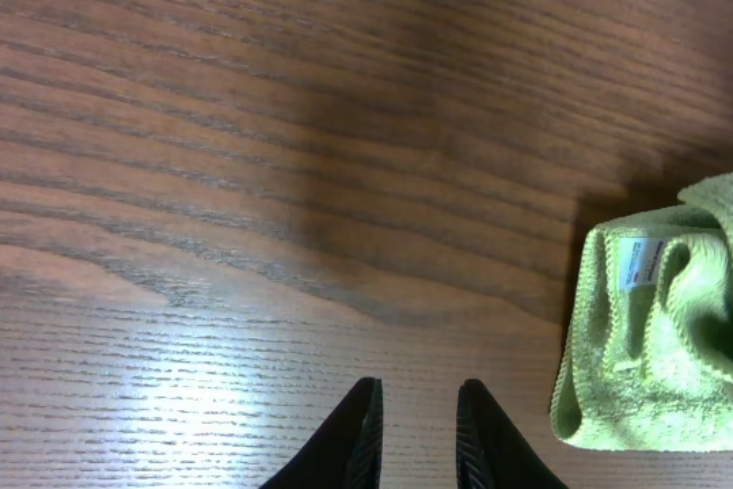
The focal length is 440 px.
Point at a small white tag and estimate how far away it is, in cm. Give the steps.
Pixel: (641, 250)
Edge pixels: (642, 238), (642, 284)
Size in the image = 284 - 238 = 46 px
Real size ≈ 1.8 cm
Depth = focal length · real size / size in the image = 440 · 1.8 / 46 = 17.2 cm
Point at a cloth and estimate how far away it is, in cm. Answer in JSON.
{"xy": [683, 395], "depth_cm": 16.9}
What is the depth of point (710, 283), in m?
0.15
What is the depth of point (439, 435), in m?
0.19
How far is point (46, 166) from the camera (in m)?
0.14
